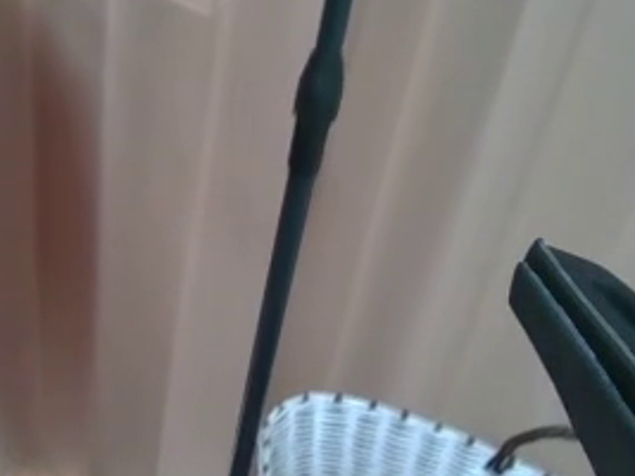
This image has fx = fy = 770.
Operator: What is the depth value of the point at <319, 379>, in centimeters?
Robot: 92.9 centimeters or so.
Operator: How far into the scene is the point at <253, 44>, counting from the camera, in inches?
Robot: Roughly 29.6 inches.
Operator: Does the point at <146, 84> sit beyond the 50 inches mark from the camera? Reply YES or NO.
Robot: NO.
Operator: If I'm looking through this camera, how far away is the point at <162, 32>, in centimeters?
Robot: I'd estimate 73.5 centimeters.
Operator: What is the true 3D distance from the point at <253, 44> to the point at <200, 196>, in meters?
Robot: It's about 0.174 meters.
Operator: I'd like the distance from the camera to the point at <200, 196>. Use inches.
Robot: Somewhere near 32.9 inches.
